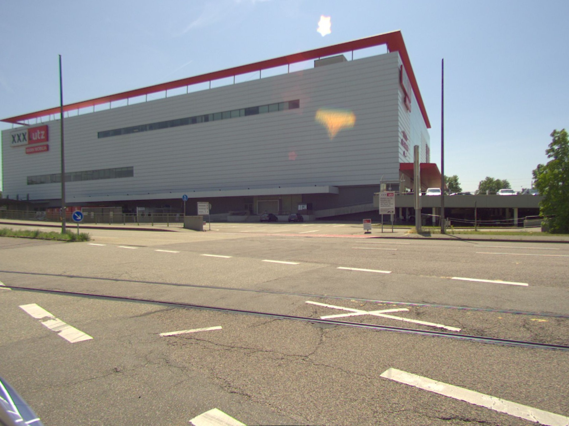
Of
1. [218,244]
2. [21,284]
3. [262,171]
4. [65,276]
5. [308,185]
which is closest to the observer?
[21,284]

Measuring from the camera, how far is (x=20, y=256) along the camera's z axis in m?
13.6

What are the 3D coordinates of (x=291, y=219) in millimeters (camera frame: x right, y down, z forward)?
(1053, 1066, 57151)

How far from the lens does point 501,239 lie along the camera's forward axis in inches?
731

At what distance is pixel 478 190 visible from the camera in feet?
122

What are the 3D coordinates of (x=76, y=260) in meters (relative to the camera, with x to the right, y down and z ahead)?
(-7.06, 1.55, 12.09)

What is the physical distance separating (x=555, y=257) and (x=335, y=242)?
8.87 metres

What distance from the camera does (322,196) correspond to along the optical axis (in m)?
65.0

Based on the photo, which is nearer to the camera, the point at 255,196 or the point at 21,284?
the point at 21,284

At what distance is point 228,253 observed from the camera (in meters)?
12.9

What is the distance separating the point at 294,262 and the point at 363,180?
173ft

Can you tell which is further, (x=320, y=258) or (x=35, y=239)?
(x=35, y=239)

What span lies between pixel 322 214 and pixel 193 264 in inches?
2095

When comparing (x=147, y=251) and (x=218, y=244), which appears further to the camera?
(x=218, y=244)

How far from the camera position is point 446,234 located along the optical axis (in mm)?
20942

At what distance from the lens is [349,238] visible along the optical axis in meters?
20.6

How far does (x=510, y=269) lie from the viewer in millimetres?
8313

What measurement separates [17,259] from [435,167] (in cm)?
5780

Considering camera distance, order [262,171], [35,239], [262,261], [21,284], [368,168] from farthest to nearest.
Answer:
[262,171] > [368,168] > [35,239] > [262,261] > [21,284]

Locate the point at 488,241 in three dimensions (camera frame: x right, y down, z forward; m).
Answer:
(9.78, 1.35, 16.98)

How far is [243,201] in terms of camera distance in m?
72.6

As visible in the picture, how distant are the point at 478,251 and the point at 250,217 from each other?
54.0 meters

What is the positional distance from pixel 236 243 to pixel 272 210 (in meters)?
51.7
